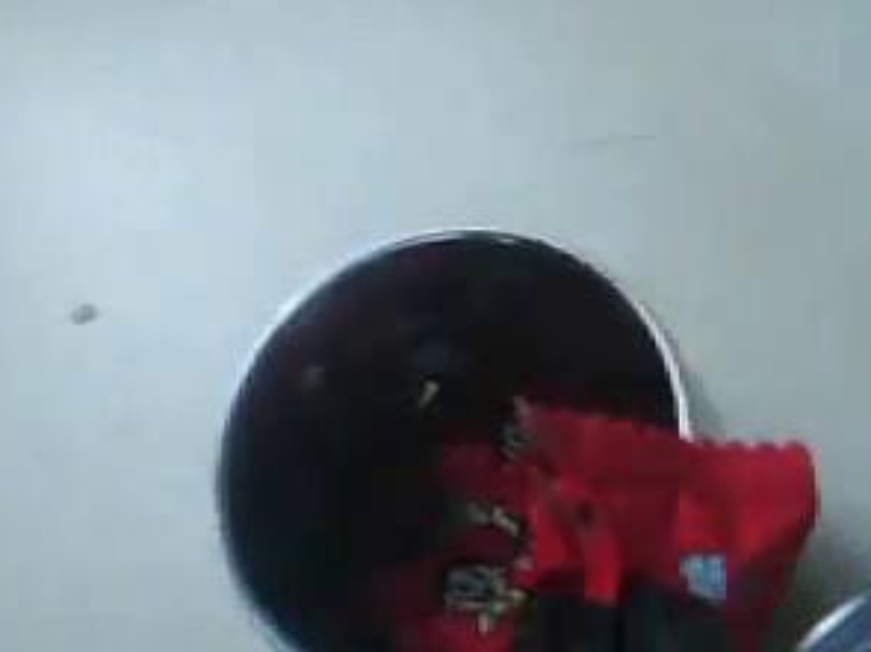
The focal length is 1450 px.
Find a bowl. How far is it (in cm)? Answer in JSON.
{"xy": [411, 349], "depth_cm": 22.8}
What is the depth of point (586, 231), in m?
0.291
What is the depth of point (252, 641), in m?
0.270
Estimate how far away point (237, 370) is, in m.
0.292
